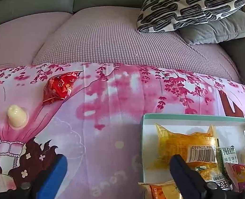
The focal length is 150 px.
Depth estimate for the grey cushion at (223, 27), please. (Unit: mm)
383 mm.
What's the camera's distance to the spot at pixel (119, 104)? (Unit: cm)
26.8 cm.
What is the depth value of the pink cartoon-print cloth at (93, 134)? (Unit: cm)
22.8 cm.
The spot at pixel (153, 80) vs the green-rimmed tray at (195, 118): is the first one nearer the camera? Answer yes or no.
No.
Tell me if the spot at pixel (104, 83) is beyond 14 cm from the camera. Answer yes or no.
Yes.
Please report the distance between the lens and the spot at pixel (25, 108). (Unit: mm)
246 mm.
